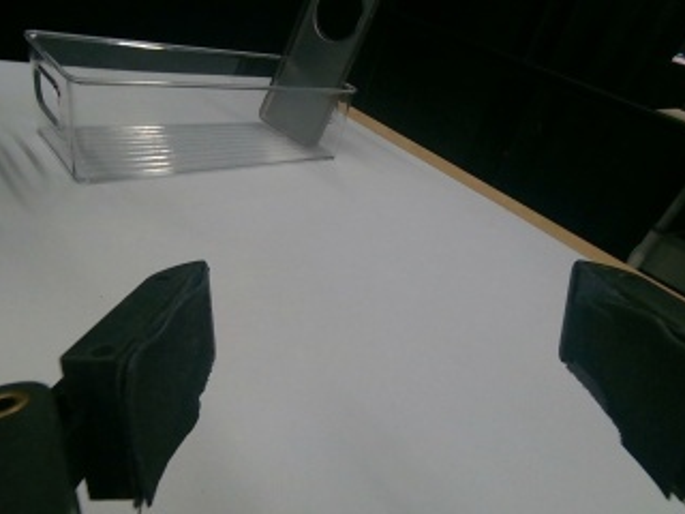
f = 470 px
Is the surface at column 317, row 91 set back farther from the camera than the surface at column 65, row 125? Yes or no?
Yes
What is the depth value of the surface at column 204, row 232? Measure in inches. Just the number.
12.4
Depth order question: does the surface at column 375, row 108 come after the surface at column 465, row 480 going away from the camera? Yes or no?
Yes
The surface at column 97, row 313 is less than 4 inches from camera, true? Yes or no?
No
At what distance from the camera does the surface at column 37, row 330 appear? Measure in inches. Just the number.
8.5
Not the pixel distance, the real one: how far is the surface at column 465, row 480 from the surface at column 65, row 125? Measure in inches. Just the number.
12.6
